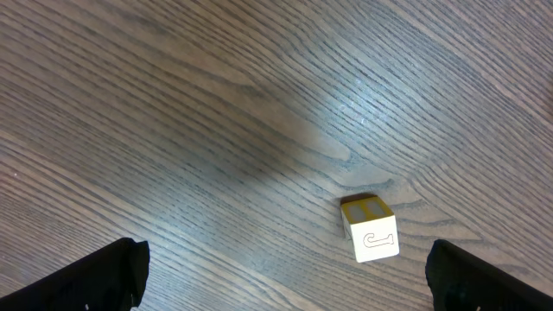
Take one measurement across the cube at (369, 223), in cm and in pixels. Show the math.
Real size ≈ 4.1 cm
Edges: (364, 198), (377, 258)
Size in the image = √((377 - 364)² + (258 - 198)²) = 61 px
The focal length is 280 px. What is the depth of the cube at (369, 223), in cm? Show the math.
Distance from the camera = focal length × real size / size in the image = 280 × 4.1 / 61 = 18.8 cm
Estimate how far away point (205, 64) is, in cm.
18.0
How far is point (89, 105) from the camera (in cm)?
18.6
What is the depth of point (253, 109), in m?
0.188
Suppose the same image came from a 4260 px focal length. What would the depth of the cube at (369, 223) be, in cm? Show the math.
Distance from the camera = focal length × real size / size in the image = 4260 × 4.1 / 61 = 286.3 cm
